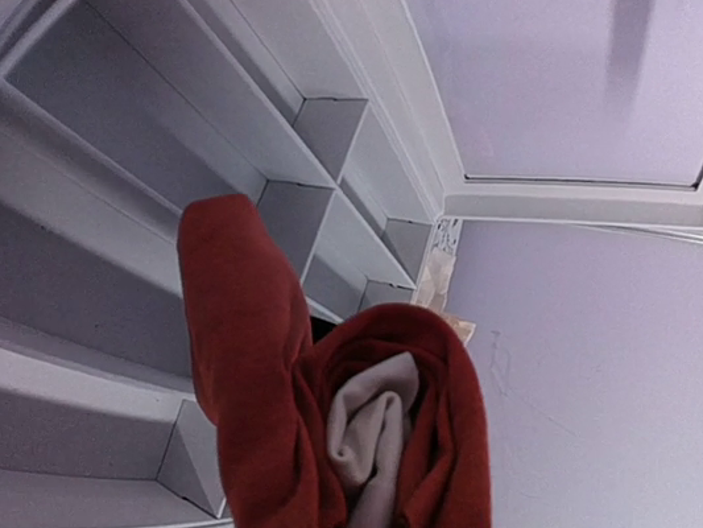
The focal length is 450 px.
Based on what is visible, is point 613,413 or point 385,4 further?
point 613,413

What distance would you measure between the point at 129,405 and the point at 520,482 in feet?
1.847

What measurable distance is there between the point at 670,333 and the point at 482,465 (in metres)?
0.648

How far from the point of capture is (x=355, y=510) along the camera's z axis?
6.1 centimetres

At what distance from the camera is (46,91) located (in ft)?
0.411

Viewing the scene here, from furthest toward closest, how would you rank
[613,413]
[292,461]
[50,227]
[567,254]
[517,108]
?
[567,254] → [613,413] → [517,108] → [50,227] → [292,461]

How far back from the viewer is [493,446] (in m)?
0.591

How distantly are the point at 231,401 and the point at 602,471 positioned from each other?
2.090 ft

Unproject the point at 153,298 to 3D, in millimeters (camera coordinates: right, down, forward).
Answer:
(-88, 16, 187)

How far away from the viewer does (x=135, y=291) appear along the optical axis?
177mm

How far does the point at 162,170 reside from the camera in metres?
0.180

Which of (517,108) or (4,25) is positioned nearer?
(4,25)

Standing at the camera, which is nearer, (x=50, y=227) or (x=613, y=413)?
(x=50, y=227)

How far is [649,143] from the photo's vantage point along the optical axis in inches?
16.62

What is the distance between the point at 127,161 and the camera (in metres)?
0.163

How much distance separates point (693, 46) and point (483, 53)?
0.662ft

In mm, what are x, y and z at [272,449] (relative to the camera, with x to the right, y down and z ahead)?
(-12, 28, 63)

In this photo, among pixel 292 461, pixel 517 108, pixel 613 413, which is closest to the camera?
pixel 292 461

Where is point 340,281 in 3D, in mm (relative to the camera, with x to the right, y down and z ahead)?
(-8, 13, 339)

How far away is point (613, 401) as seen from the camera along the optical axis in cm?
54.0

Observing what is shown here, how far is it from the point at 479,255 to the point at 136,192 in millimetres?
620

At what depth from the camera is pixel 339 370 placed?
7.4cm
